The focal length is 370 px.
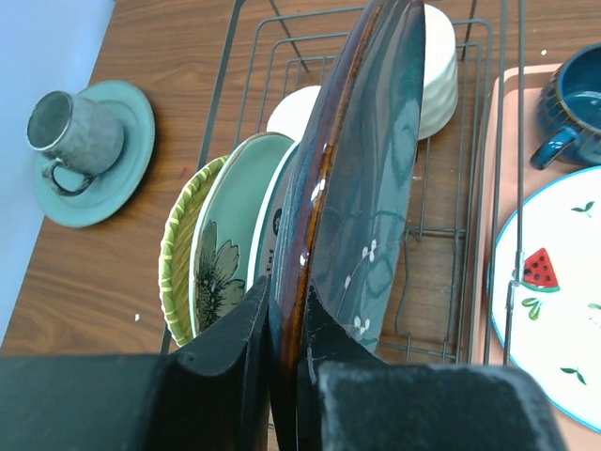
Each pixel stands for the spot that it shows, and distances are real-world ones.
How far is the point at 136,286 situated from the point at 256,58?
0.331 metres

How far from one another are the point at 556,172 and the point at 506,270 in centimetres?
9.5

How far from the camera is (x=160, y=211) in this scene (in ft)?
1.549

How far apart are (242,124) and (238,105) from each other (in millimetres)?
29

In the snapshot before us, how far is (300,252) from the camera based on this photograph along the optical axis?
3.39 inches

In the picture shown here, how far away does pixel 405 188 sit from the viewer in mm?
217

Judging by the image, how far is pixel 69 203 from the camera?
50.8 cm

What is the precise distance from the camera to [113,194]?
1.606 feet

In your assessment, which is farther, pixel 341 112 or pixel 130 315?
pixel 130 315

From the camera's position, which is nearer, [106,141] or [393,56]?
[393,56]

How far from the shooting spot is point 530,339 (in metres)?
0.286

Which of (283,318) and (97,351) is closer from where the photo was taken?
(283,318)

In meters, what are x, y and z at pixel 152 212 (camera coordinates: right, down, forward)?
(-0.201, -0.020, 0.476)

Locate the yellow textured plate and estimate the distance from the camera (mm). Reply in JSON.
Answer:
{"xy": [177, 254], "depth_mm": 235}

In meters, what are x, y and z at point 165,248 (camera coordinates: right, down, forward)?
(-0.089, 0.013, 0.230)

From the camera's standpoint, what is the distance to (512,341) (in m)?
0.288

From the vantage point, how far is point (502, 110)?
1.099 ft

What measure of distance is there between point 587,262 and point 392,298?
6.31 inches

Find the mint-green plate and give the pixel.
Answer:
[230,235]

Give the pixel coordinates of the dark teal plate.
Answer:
[362, 188]
